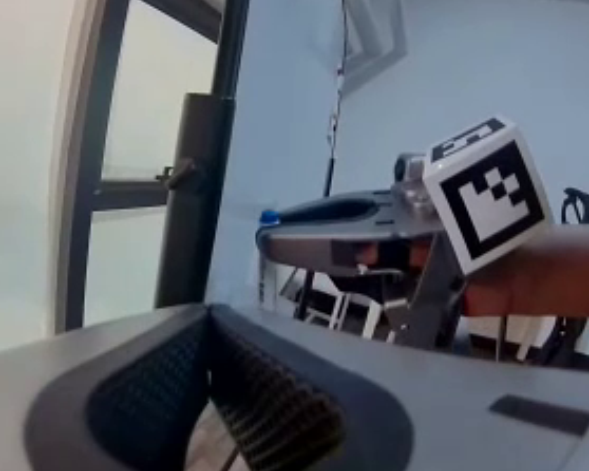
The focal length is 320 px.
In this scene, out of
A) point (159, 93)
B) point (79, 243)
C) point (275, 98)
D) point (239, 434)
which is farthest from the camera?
point (159, 93)

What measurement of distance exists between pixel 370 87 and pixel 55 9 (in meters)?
2.199

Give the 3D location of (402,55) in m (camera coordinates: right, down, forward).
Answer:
(0.888, -1.299, 2.220)

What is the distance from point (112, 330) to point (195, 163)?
13.6 cm

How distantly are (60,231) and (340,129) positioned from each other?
2086 millimetres

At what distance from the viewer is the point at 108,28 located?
762 mm

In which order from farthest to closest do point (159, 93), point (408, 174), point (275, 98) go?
point (159, 93) > point (275, 98) > point (408, 174)

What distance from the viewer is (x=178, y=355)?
0.304 feet

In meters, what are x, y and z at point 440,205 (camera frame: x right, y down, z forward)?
(0.083, -0.014, 0.185)

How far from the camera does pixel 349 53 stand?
7.582 ft

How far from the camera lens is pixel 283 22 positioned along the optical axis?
32.4 centimetres

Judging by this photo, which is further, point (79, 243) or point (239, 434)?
point (79, 243)

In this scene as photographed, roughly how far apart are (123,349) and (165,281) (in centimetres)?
15.1

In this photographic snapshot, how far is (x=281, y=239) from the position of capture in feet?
0.771

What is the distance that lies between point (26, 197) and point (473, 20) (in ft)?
9.728

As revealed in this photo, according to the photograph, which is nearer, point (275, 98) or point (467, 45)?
point (275, 98)

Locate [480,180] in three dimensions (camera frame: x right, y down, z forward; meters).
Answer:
(0.106, -0.026, 0.179)

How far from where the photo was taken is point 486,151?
174 millimetres

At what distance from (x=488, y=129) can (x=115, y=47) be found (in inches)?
42.97

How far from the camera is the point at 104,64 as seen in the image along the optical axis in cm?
79.8

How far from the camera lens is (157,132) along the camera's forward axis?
1.156 m

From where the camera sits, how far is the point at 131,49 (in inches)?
35.57

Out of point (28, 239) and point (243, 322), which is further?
point (28, 239)
